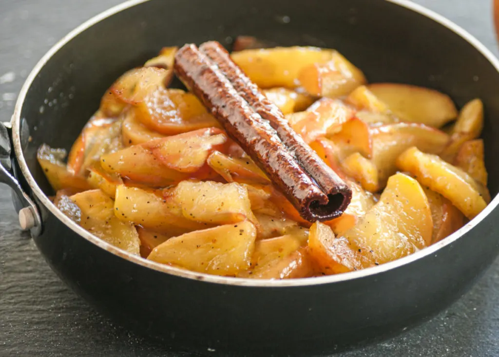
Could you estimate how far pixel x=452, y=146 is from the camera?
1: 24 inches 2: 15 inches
2
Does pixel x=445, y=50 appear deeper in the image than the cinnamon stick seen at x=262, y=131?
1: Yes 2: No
1
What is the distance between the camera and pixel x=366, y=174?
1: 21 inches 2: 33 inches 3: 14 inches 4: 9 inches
3
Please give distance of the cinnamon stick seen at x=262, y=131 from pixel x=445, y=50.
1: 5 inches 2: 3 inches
1
